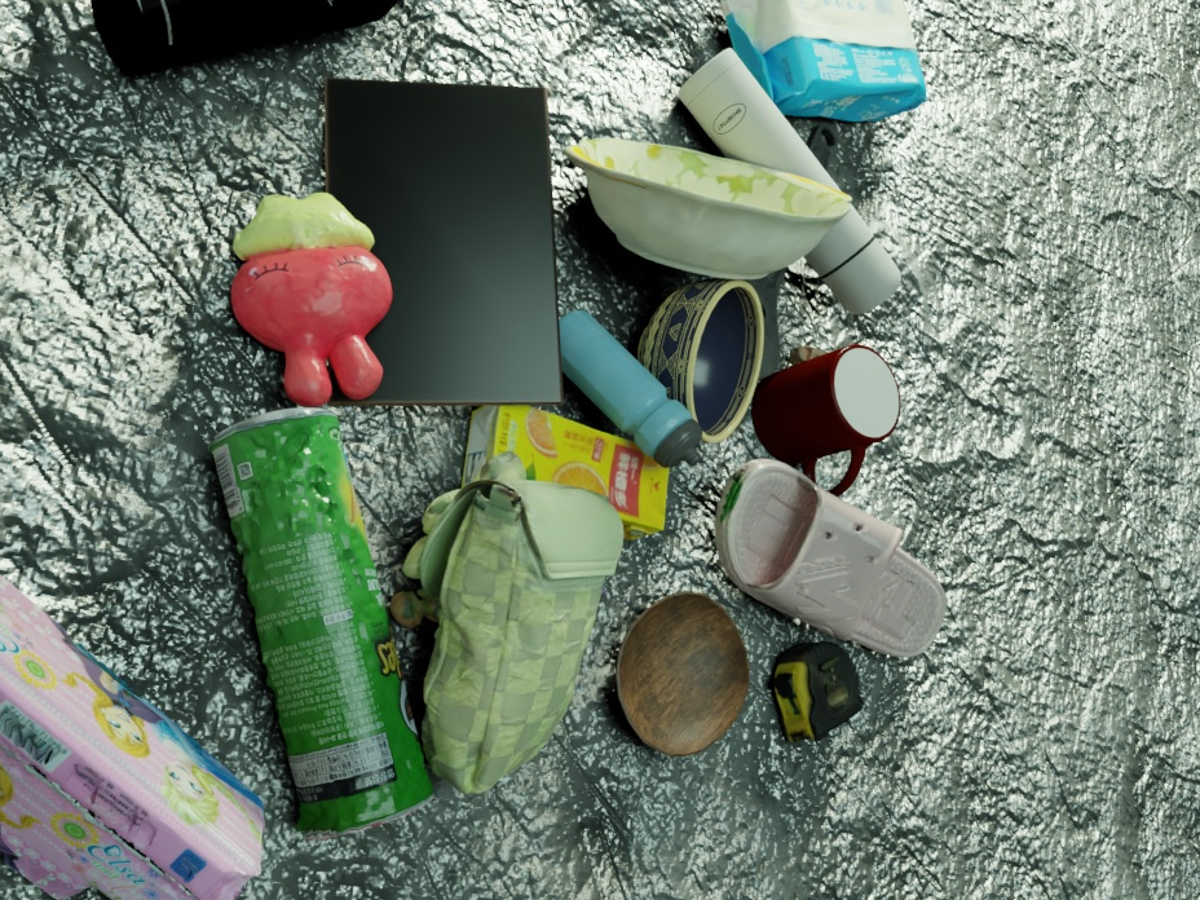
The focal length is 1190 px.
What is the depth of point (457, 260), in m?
0.731
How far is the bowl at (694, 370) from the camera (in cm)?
82.5
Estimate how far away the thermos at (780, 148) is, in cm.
91.1
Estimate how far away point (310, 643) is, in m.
0.605
